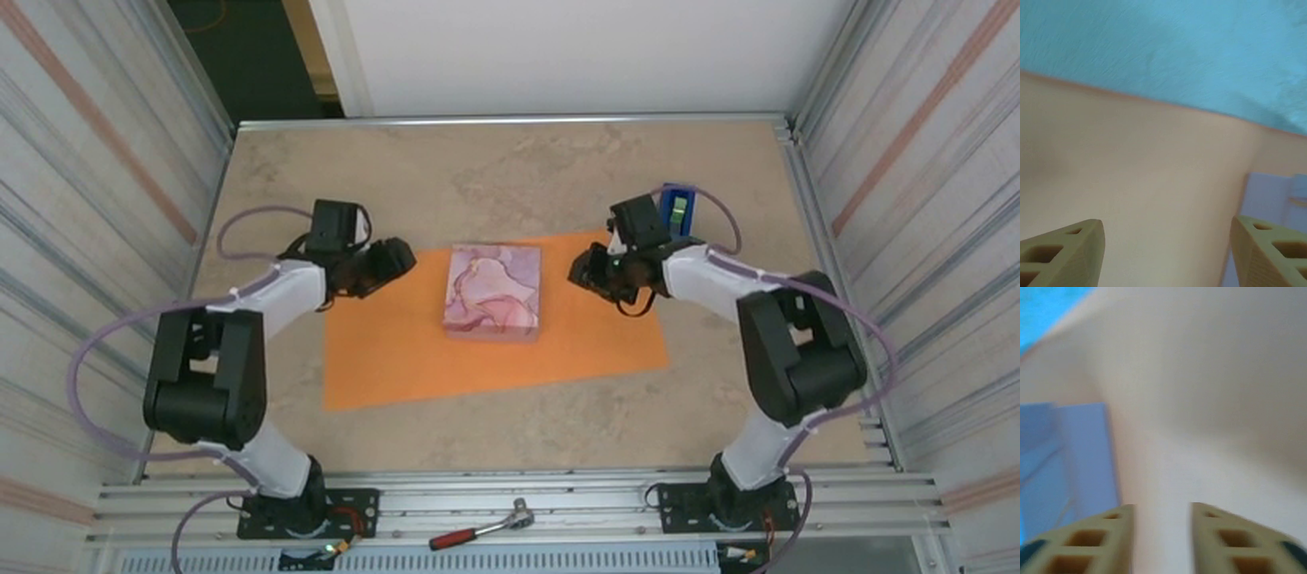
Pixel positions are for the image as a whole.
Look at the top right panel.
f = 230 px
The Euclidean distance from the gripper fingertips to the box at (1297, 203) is 9 cm.
